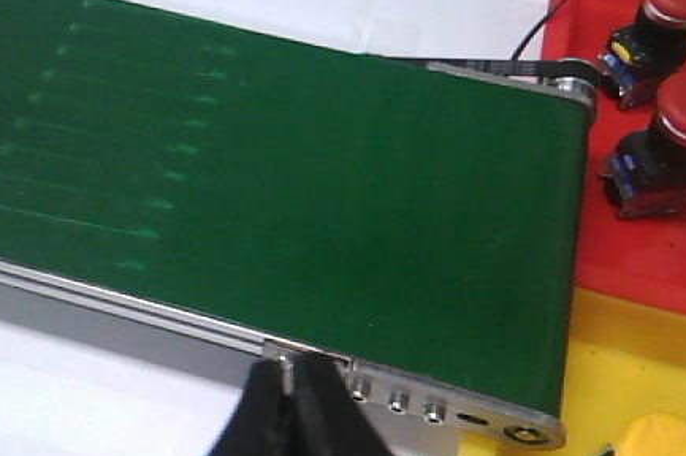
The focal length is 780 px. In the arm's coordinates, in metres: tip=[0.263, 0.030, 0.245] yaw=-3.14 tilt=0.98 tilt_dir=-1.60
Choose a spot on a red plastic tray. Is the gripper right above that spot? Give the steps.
Red plastic tray: at (658, 263)
Where the gripper would land: below the picture
Offset right in the picture ~ 0.189 m
Offset up in the picture ~ 0.160 m
Picture right, in the arm's axes = (cos(yaw), sin(yaw)) = (cos(-3.14), sin(-3.14)) = (-1.000, -0.002)
Picture up, in the arm's axes = (-sin(yaw), cos(yaw)) = (0.002, -1.000)
Move = offset right * picture right + offset up * picture up = 0.189 * (-1.000, -0.002) + 0.160 * (0.002, -1.000) = (-0.189, -0.160) m
Target = tip + move = (0.263, 0.030) + (-0.189, -0.160) = (0.074, -0.130) m
Length of the move = sqrt((-0.189)**2 + (-0.160)**2) = 0.248 m
Lined up (within 0.02 m)? 0.248 >= 0.02, so no
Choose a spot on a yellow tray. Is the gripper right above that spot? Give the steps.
Yellow tray: at (640, 360)
Where the gripper would land: below the picture
Offset right in the picture ~ 0.167 m
Offset up in the picture ~ 0.110 m
Picture right, in the arm's axes = (cos(yaw), sin(yaw)) = (cos(-3.14), sin(-3.14)) = (-1.000, -0.002)
Picture up, in the arm's axes = (-sin(yaw), cos(yaw)) = (0.002, -1.000)
Move = offset right * picture right + offset up * picture up = 0.167 * (-1.000, -0.002) + 0.110 * (0.002, -1.000) = (-0.167, -0.110) m
Target = tip + move = (0.263, 0.030) + (-0.167, -0.110) = (0.096, -0.080) m
Length of the move = sqrt((-0.167)**2 + (-0.110)**2) = 0.200 m
Lined up (within 0.02 m)? 0.200 >= 0.02, so no
